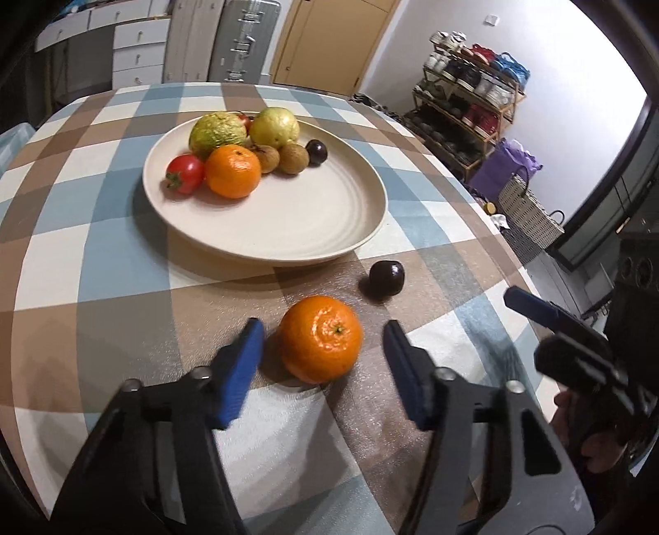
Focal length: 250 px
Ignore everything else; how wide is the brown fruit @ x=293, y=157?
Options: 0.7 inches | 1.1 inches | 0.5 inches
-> 1.1 inches
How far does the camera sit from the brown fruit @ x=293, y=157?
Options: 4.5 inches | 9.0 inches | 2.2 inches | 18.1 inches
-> 9.0 inches
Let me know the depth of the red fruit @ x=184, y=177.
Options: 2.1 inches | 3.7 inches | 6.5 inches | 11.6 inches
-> 6.5 inches
